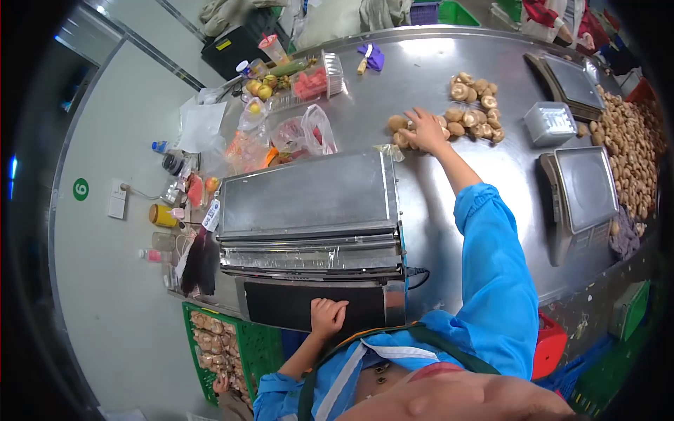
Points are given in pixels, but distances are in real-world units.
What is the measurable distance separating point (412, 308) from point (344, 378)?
373mm

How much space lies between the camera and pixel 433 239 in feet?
1.84

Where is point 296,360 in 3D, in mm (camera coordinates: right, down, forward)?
(-108, 352, 382)

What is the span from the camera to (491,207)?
0.31 meters

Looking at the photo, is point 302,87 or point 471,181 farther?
point 302,87

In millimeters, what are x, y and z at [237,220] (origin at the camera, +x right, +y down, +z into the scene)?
(-287, 44, 530)

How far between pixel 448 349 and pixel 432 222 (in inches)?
16.41

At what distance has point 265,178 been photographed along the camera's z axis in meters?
0.53

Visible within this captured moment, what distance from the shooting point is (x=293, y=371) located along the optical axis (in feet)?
1.18

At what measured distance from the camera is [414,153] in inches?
24.21

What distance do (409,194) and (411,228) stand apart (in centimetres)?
9.8

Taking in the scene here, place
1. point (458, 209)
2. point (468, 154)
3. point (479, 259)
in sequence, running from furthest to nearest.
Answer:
point (468, 154) → point (458, 209) → point (479, 259)

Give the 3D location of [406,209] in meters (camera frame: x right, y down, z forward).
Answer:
(0.174, 0.014, 0.587)

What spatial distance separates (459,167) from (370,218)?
22.2 centimetres

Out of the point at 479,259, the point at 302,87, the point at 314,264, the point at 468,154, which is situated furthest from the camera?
the point at 302,87

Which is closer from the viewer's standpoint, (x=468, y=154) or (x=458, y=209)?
(x=458, y=209)

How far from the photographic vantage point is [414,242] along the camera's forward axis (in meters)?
0.56

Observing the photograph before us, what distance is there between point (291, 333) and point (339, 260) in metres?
0.74

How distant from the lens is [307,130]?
527 mm

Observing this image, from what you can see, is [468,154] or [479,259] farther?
[468,154]

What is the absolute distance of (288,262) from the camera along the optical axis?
1.522 feet

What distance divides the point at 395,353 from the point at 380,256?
231 mm

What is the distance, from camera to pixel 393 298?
1.479 feet
